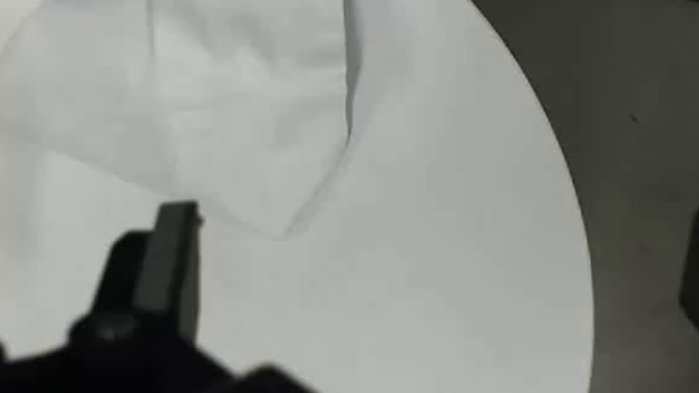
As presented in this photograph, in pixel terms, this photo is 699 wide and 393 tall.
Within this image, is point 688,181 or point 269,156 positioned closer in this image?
point 269,156

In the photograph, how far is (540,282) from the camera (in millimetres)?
726

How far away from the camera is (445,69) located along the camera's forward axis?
66.4 cm

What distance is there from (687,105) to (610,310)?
0.37m

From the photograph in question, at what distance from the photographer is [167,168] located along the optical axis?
0.65 m

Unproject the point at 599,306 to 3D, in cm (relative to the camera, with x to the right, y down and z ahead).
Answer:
(41.8, 18.2, 156.0)

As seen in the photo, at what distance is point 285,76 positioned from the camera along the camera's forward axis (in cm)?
60.6

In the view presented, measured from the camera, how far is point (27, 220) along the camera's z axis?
711 millimetres

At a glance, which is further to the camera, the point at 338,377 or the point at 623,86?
the point at 623,86

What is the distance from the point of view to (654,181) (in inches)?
58.81

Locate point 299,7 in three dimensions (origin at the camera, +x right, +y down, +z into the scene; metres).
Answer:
(-0.034, -0.129, 0.601)

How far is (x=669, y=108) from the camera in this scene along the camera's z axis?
1453 mm

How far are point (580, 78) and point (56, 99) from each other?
0.97 metres

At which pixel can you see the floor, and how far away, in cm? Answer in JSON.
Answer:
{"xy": [647, 123], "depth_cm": 145.8}

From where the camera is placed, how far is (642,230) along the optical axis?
4.989ft

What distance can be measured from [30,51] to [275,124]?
0.19m

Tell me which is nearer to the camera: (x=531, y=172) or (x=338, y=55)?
(x=338, y=55)

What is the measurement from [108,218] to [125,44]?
162 mm
